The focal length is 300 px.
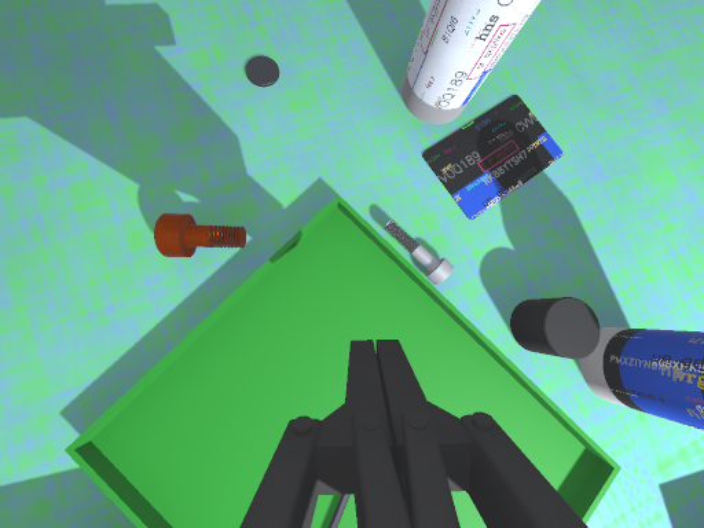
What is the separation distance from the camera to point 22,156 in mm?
165

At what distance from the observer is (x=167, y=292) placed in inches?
6.36

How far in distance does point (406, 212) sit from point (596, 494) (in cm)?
18.3

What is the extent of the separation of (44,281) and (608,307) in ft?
1.069

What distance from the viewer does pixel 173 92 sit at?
18.0cm

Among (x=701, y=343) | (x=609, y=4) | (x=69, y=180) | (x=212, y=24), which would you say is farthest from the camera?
(x=609, y=4)

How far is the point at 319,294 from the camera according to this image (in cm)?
16.7

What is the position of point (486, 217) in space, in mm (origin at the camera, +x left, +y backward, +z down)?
(-85, -189, -29)

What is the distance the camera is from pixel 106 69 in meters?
0.178

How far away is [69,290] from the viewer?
157 millimetres

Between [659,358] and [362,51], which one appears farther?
[362,51]

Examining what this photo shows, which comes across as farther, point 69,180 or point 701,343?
point 69,180

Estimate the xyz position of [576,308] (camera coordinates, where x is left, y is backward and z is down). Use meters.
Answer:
(-0.117, -0.154, 0.023)

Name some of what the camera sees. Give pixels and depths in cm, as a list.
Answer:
- bolt [422,255]: 16.8 cm
- cylinder [556,327]: 15.2 cm
- card [492,156]: 19.6 cm
- coin [261,70]: 18.7 cm
- tray [299,367]: 16.0 cm

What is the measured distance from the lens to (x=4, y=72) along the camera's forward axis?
0.562 feet

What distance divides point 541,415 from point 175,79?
295mm

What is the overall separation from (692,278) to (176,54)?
364 mm

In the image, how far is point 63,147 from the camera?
0.551ft
